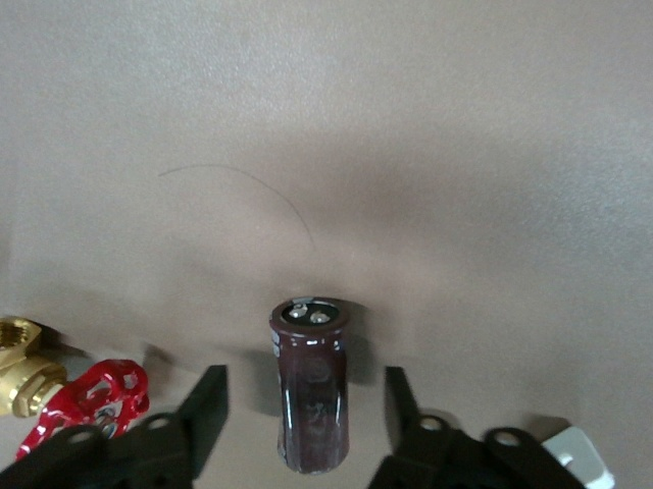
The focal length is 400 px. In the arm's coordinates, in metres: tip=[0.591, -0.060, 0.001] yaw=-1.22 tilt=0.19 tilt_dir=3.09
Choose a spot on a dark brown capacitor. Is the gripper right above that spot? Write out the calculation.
Dark brown capacitor: pixel (311, 398)
Where the gripper would land: (304, 398)
Error right in the picture: about 0.005 m
Error up in the picture: about 0.015 m
Picture right, in the arm's axes = (cos(yaw), sin(yaw)) = (cos(-1.22), sin(-1.22)) = (0.344, -0.939)
Picture up, in the arm's axes = (-sin(yaw), cos(yaw)) = (0.939, 0.344)
Move = error right * picture right + error up * picture up = 0.005 * (0.344, -0.939) + 0.015 * (0.939, 0.344) = (0.016, 0.000) m
Target = tip + move = (0.591, -0.060) + (0.016, 0.000) = (0.607, -0.060) m
Length of the move = sqrt(0.016^2 + 0.000^2) = 0.016 m
Lined up (within 0.02 m)? 0.016 < 0.02, so yes
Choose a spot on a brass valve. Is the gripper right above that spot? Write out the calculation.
Brass valve: pixel (26, 362)
Where the gripper would land: (304, 398)
Error right in the picture: about -0.112 m
Error up in the picture: about 0.019 m
Picture right, in the arm's axes = (cos(yaw), sin(yaw)) = (cos(-1.22), sin(-1.22)) = (0.344, -0.939)
Picture up, in the arm's axes = (-sin(yaw), cos(yaw)) = (0.939, 0.344)
Move = error right * picture right + error up * picture up = -0.112 * (0.344, -0.939) + 0.019 * (0.939, 0.344) = (-0.021, 0.112) m
Target = tip + move = (0.591, -0.060) + (-0.021, 0.112) = (0.570, 0.052) m
Length of the move = sqrt((-0.021)^2 + 0.112^2) = 0.114 m
Lined up (within 0.02 m)? 0.114 >= 0.02, so no
